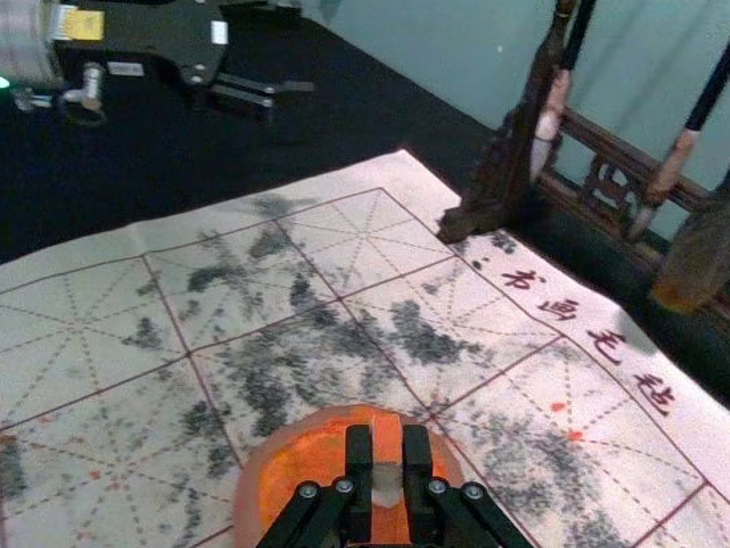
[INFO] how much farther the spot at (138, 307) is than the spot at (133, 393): 0.045 m.
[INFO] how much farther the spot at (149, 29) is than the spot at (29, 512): 0.080 m.
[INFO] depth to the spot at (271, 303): 0.331 m.
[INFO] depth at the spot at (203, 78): 0.298 m.
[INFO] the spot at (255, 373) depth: 0.289 m.
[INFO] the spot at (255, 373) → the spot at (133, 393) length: 0.064 m.
